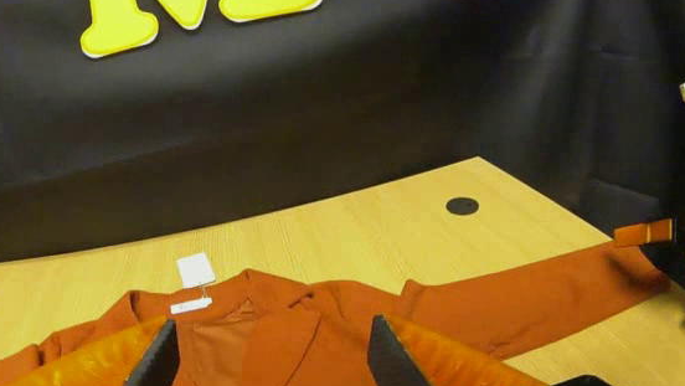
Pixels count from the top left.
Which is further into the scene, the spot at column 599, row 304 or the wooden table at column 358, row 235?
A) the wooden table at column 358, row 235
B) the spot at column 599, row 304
A
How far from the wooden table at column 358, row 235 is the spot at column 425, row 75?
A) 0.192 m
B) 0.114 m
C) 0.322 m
C
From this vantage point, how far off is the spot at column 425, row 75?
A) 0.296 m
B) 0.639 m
B
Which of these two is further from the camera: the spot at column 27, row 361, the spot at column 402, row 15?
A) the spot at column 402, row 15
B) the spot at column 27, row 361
A
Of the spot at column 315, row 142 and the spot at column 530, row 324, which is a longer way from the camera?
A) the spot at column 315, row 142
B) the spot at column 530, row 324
A
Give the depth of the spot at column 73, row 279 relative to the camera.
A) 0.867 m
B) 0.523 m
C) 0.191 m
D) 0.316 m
B
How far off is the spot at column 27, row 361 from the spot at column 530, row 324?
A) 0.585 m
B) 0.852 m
A
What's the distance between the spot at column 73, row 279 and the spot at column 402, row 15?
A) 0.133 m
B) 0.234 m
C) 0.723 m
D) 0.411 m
C
